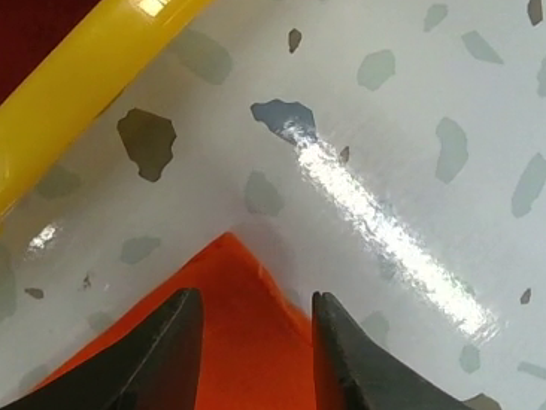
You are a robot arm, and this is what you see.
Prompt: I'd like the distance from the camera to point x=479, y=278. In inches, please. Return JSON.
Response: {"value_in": 6.9}

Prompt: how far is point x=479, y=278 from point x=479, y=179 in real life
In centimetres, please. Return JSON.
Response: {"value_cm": 3.0}

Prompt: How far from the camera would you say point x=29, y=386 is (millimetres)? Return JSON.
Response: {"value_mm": 169}

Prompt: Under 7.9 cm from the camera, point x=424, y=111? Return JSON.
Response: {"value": false}

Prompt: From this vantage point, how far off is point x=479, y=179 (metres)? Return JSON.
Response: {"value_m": 0.169}

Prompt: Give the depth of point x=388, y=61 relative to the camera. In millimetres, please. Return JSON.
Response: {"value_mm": 161}

